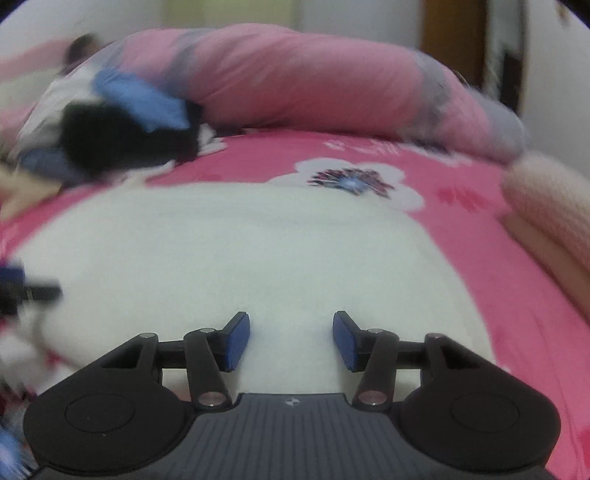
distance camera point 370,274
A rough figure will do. 6 inches.
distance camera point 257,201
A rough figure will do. 11 inches.
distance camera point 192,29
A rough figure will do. 20 inches.
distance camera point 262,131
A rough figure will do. 25 inches.
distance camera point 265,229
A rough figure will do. 8 inches.
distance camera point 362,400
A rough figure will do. 2 inches.
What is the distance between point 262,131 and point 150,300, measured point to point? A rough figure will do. 24 inches.
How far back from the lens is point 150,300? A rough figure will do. 5 inches.
